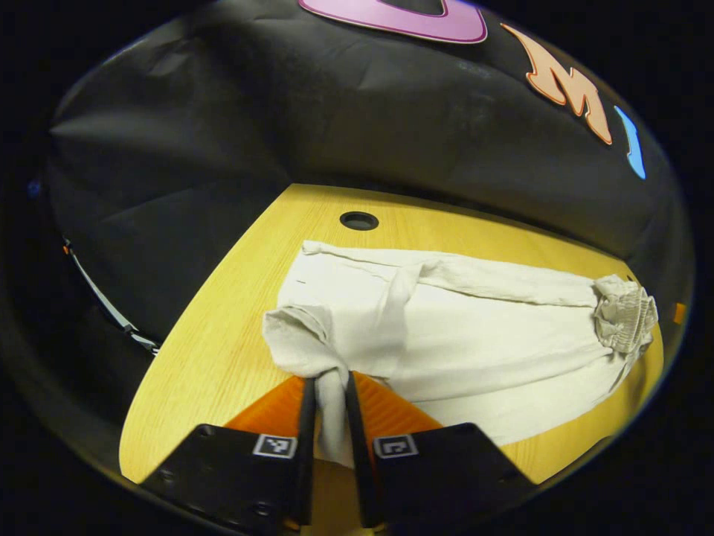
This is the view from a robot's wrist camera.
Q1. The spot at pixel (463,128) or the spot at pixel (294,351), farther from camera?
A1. the spot at pixel (463,128)

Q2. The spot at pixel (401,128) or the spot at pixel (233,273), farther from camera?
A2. the spot at pixel (401,128)

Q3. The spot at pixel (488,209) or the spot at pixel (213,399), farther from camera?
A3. the spot at pixel (488,209)

